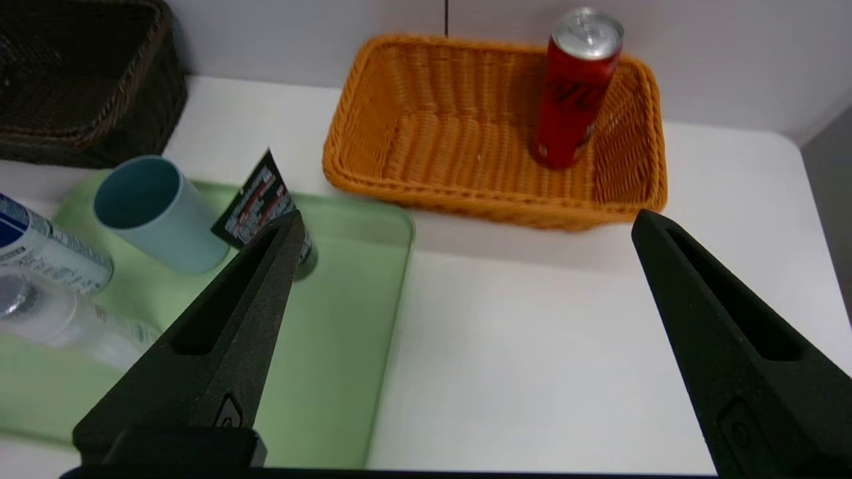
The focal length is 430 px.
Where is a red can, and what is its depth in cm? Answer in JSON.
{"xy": [584, 47], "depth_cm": 33.2}
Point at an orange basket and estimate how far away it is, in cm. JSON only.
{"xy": [430, 140], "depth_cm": 48.4}
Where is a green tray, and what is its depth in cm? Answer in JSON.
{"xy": [327, 370], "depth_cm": 38.1}
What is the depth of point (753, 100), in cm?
45.6
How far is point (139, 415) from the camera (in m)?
0.06
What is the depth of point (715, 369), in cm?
8.1
